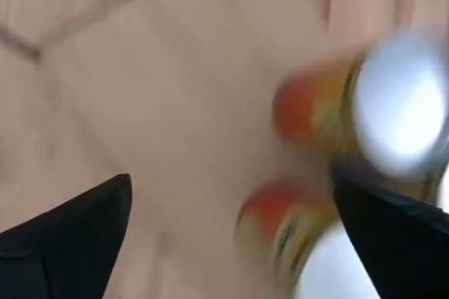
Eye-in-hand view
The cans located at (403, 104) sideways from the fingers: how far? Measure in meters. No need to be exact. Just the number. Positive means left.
-0.08
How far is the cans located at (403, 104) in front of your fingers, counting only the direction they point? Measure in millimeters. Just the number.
43
